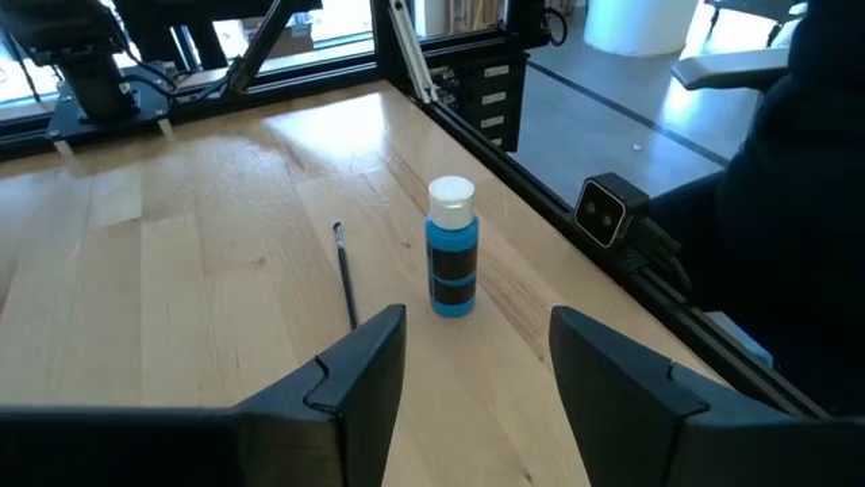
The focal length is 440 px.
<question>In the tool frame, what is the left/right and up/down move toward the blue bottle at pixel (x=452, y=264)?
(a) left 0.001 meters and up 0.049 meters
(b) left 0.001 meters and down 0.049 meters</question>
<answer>b</answer>
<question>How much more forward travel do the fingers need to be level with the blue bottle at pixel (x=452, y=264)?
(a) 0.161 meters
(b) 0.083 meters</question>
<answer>a</answer>
